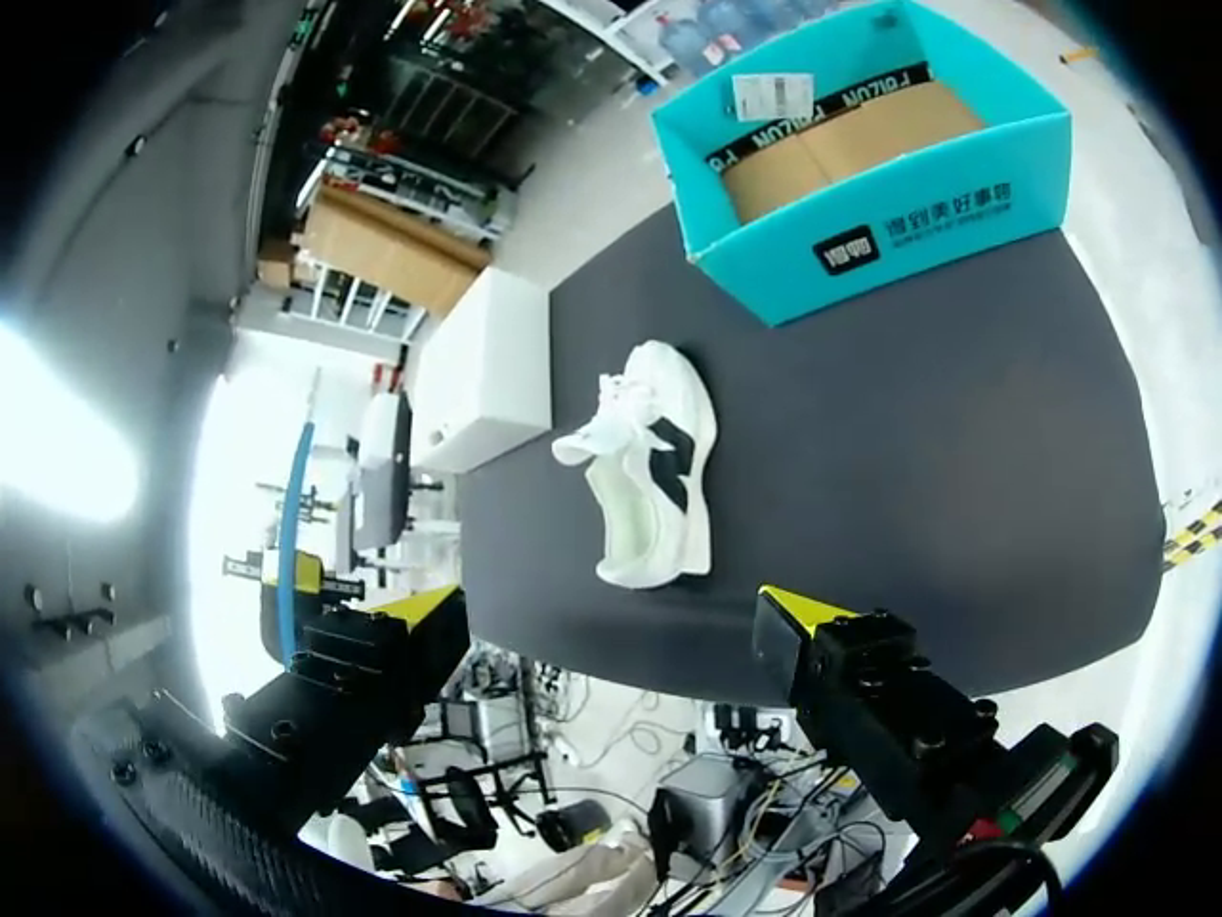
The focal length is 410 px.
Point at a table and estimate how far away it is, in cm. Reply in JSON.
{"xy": [919, 442], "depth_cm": 28.9}
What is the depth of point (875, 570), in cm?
30.2
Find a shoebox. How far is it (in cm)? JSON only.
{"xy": [898, 209], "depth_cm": 22.0}
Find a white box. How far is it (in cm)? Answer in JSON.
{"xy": [485, 363], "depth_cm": 61.9}
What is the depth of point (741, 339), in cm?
44.5
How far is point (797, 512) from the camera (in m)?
0.370
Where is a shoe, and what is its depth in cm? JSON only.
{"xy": [640, 470], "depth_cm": 40.0}
